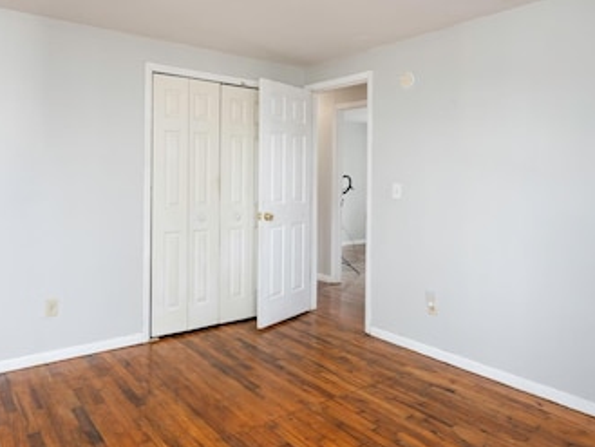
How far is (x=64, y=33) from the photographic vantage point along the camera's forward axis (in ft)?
9.68

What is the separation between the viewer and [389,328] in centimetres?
372

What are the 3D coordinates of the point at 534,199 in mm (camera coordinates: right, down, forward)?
(1447, -161, 2794)

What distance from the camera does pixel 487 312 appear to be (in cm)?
307

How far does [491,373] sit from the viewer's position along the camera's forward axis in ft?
10.1

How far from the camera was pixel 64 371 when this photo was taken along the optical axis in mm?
2989

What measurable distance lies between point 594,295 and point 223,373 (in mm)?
2257

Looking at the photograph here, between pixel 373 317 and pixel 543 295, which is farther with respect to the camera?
pixel 373 317

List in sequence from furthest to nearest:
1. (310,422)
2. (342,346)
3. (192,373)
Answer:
(342,346) > (192,373) > (310,422)

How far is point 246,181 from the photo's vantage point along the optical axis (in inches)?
158

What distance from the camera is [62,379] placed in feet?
9.46

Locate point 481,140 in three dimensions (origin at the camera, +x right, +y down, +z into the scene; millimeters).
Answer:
(1237, -577, 3015)

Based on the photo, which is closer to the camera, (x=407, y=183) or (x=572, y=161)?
(x=572, y=161)

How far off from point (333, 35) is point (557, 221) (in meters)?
1.99

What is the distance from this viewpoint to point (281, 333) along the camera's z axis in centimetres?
381

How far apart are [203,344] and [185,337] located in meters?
0.23

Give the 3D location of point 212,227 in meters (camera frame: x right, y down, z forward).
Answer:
(-0.75, 0.01, 3.85)

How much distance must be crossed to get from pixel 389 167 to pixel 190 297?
77.4 inches

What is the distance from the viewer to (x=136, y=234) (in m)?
3.43

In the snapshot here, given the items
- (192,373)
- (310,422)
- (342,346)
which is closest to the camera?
(310,422)

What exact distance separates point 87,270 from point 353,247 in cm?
556

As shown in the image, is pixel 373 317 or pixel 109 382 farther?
pixel 373 317

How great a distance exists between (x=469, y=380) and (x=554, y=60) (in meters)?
2.06
